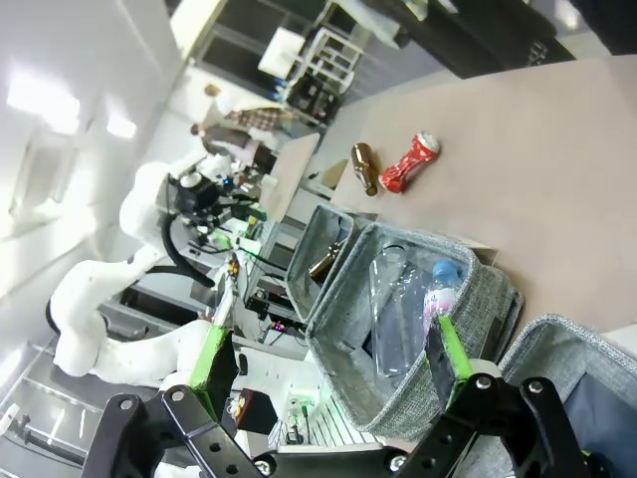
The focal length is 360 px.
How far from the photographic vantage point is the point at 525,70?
45.9 centimetres

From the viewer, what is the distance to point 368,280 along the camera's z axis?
2.002ft

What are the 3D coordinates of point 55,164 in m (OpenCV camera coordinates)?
(-2.347, -0.722, 2.576)

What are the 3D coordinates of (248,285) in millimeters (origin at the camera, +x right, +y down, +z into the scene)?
(-463, 256, 2333)

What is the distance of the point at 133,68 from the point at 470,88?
156.84 inches

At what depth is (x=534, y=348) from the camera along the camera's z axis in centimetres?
25.7

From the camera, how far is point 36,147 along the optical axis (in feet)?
7.229

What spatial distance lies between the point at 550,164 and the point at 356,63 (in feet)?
16.488

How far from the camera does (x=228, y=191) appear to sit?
27.34 inches

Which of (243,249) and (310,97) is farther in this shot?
(310,97)

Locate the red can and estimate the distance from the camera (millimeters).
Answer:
[407,164], 649 millimeters

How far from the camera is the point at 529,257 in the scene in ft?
1.210

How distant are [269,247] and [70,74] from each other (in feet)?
7.395

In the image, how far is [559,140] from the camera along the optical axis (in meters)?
0.368

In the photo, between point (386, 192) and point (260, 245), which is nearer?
point (386, 192)

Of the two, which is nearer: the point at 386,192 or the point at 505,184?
the point at 505,184

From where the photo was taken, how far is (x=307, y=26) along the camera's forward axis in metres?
4.708

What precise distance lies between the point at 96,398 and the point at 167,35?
4.304 m
